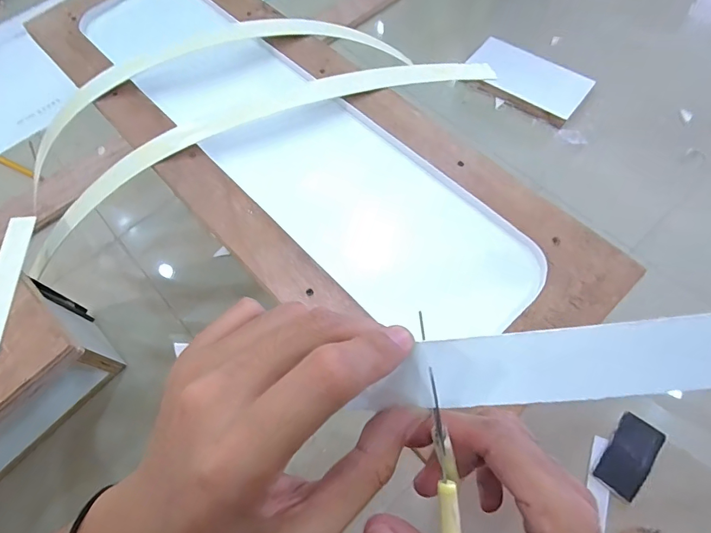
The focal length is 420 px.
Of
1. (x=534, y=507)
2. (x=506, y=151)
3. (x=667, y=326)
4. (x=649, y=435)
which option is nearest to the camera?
(x=667, y=326)

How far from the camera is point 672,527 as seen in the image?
0.585 metres

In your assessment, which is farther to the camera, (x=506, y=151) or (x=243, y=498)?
(x=506, y=151)

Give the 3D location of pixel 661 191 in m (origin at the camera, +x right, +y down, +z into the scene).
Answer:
(0.511, -0.128, 0.759)

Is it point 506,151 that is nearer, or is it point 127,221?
point 127,221

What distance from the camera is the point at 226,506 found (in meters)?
0.122

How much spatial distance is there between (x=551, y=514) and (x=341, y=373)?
0.117 m

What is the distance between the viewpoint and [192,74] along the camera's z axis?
464 millimetres

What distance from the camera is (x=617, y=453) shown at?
0.579 metres

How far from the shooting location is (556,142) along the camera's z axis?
791mm

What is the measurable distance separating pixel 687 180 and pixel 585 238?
53.4 centimetres

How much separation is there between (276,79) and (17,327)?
354 millimetres

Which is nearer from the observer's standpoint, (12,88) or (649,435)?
(649,435)

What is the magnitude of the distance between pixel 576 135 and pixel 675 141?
17.0cm

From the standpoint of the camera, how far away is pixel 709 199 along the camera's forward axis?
2.441 feet

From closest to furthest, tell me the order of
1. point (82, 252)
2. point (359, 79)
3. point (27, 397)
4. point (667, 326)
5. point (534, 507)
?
point (667, 326) → point (534, 507) → point (27, 397) → point (359, 79) → point (82, 252)

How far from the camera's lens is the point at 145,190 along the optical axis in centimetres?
73.0

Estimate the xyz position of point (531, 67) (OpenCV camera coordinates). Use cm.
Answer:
(33.1, -38.0, 83.3)

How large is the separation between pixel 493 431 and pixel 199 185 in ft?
1.113

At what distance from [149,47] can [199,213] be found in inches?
9.53

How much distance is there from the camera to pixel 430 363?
15.6 centimetres

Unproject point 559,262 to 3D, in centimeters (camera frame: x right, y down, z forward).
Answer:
(17.3, -0.4, 37.9)

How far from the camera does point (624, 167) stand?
2.555 feet
